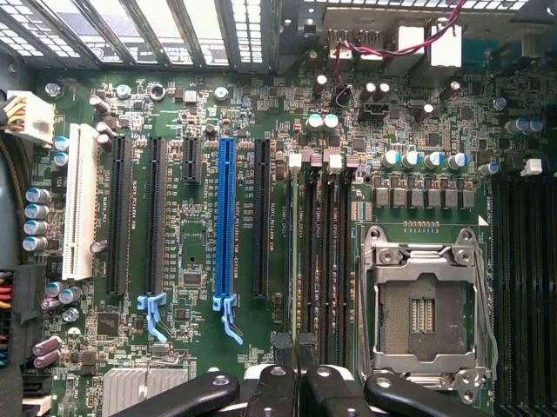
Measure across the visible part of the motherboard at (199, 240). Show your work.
Physical size ~ 27.4 cm
Opposite edges: (25, 242), (491, 237)
Size in pixels = sqrt((491 - 25)**2 + (242 - 237)**2) = 466 px
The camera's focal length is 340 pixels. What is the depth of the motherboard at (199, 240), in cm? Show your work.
Distance from the camera = focal length * physical size / size in pixels = 340 * 27.4 / 466 = 20.0 cm
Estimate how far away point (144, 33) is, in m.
0.169
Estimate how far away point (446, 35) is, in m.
0.183
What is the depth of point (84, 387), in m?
0.196
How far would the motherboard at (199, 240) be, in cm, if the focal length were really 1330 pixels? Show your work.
Distance from the camera = focal length * physical size / size in pixels = 1330 * 27.4 / 466 = 78.2 cm
